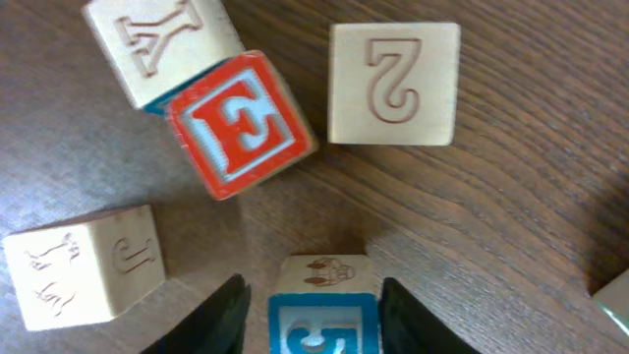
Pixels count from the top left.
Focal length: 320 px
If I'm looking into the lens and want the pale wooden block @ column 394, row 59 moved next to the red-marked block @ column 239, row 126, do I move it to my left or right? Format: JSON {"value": "right"}
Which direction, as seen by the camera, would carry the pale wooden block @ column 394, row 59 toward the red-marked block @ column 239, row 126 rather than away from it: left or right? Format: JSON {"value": "left"}
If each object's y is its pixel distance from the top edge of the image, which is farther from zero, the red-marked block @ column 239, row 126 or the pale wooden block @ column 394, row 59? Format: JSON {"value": "the red-marked block"}
